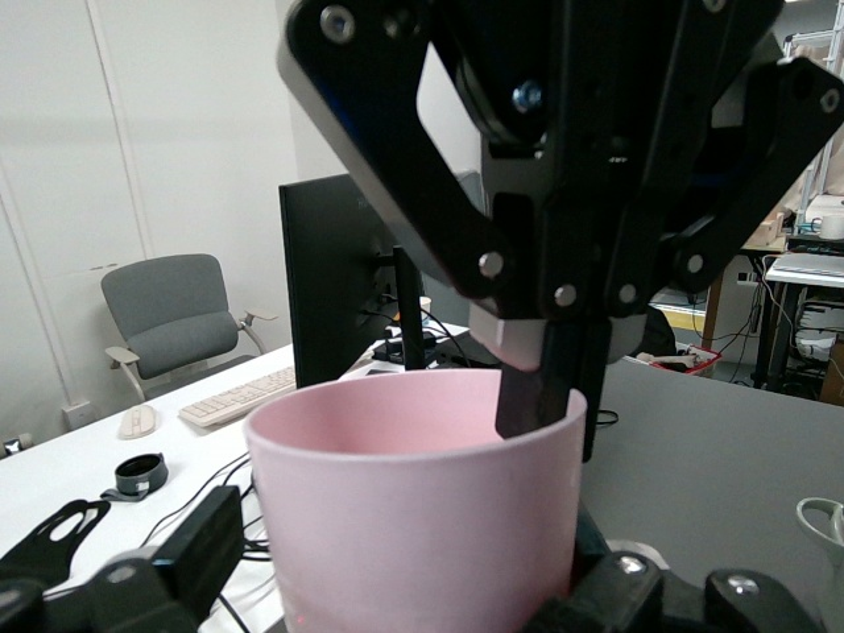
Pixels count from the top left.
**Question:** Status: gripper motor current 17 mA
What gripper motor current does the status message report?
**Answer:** The gripper motor current is 17 mA.

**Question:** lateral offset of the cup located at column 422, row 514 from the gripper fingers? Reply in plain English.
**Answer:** About 10 millimeters right.

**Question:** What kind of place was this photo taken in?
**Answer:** It looks like an office or lab workspace with desks and equipment.

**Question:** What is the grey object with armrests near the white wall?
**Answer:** It is an office chair.

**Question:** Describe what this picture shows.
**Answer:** A black robotic gripper holds the rim of a pink cup in front of desks with a monitor, a keyboard, a mouse and cables, with an office chair by the wall.

